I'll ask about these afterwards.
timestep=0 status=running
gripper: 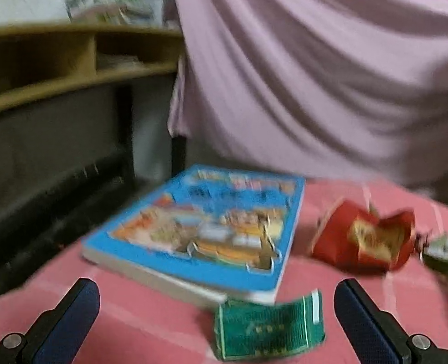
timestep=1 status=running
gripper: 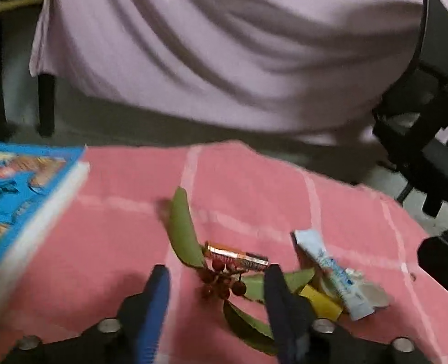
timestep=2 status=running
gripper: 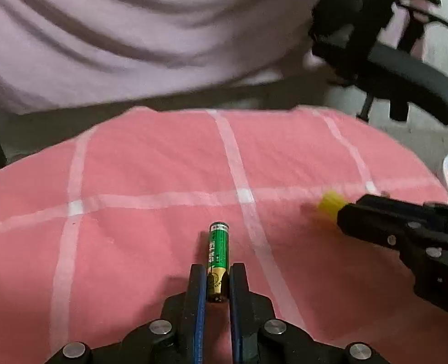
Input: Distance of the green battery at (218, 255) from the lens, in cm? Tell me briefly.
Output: I'd estimate 12.6 cm.
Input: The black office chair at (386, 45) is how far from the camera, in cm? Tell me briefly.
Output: 75.7 cm or so.
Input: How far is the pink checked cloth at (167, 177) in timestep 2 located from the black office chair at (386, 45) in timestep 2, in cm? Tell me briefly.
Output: I'd say 95.8 cm.
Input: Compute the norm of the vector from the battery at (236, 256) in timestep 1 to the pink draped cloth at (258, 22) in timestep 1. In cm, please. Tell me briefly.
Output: Around 78.5 cm, point to point.
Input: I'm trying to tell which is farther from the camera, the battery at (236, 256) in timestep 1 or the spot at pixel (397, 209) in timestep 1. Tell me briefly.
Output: The spot at pixel (397, 209) in timestep 1 is deeper.
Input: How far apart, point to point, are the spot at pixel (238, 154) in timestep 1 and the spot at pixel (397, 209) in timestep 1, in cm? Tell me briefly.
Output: About 19.6 cm apart.
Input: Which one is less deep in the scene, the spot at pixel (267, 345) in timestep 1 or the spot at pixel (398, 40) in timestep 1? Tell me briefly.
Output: The spot at pixel (267, 345) in timestep 1 is nearer.
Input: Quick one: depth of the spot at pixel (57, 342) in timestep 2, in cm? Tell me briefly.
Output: 8.8 cm from the camera.
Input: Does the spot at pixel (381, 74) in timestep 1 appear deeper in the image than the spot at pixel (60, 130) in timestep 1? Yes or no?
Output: No.
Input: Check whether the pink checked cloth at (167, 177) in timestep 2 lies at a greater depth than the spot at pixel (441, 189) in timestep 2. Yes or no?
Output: No.
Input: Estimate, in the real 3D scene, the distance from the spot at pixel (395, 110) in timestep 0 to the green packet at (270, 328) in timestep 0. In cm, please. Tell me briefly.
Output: approx 99.3 cm
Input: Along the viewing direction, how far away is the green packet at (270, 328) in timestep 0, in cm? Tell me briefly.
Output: Maybe 12.2 cm.
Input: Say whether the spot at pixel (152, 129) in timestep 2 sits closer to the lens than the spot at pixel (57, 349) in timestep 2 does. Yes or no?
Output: No.
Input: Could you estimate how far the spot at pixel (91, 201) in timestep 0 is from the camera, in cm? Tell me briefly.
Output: Approximately 111.5 cm.
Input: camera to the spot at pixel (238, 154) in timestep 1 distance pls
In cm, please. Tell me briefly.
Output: The camera is 24.9 cm from the spot at pixel (238, 154) in timestep 1.
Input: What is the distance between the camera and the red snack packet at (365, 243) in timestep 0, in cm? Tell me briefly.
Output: The red snack packet at (365, 243) in timestep 0 sits about 18.0 cm away.
